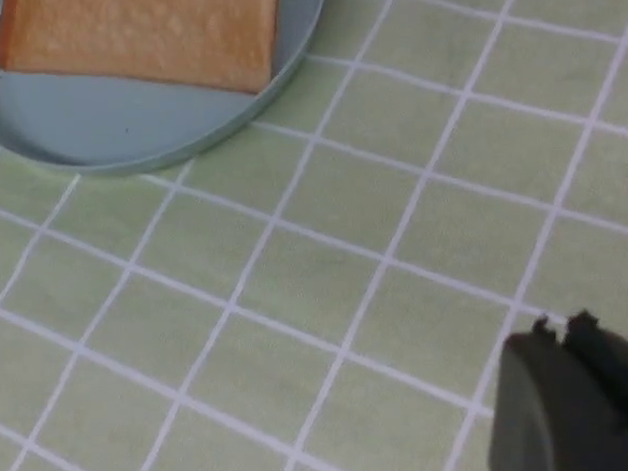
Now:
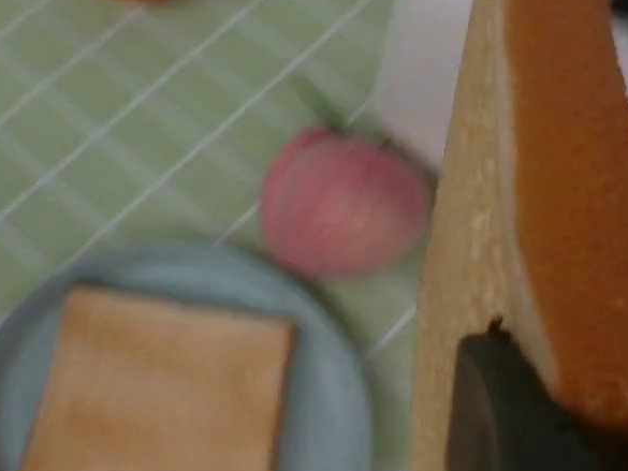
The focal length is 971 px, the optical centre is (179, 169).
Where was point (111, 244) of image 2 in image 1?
out of view
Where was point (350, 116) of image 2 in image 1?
out of view
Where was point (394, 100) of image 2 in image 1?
out of view
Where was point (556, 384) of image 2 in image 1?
on the gripper
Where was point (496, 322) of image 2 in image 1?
on the gripper
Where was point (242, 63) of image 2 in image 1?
out of view
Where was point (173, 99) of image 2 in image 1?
out of view
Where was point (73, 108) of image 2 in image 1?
out of view
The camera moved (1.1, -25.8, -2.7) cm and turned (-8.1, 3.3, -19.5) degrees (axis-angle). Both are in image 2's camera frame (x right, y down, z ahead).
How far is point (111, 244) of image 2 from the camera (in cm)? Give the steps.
In image 1: out of view, so can't triangulate
Depth by eye ≈ 52.2 cm
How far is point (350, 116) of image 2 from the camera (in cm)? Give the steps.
In image 1: out of view, so can't triangulate
Depth by eye ≈ 54.2 cm
